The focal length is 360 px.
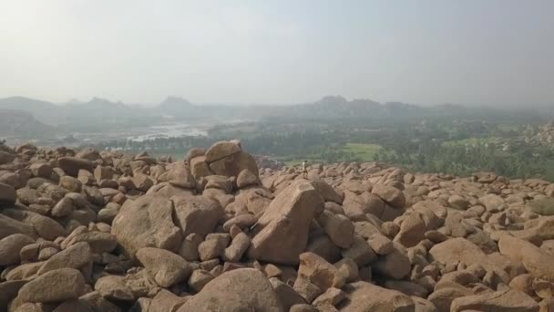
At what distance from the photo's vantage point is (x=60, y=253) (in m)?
6.18

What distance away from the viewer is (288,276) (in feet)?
23.8

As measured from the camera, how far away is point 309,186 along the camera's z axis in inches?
323

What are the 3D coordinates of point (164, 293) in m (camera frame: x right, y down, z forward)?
(-1.89, 2.30, 6.02)

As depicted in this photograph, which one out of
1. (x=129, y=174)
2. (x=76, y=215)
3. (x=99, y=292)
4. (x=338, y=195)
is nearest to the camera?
(x=99, y=292)

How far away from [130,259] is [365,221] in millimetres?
6066

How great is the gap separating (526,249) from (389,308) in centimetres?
553

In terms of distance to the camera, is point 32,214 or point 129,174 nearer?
point 32,214

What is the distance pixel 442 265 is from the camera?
348 inches

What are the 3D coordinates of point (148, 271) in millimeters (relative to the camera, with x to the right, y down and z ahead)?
(-2387, 2134, 6645)

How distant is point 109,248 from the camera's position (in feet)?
24.2

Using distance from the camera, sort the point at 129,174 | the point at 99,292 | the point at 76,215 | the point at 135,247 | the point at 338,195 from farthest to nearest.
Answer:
the point at 129,174, the point at 338,195, the point at 76,215, the point at 135,247, the point at 99,292

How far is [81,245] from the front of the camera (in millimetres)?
6402

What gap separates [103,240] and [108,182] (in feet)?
16.2

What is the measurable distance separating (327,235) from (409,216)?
123 inches

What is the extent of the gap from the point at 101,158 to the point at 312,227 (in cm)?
1239

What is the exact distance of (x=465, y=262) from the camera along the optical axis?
29.0 ft

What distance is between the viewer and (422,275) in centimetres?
805

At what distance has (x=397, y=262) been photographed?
313 inches

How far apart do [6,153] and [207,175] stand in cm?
816

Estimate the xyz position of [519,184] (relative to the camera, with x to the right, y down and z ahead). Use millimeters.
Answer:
(16492, 1949, 24375)

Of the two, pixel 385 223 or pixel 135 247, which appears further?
pixel 385 223
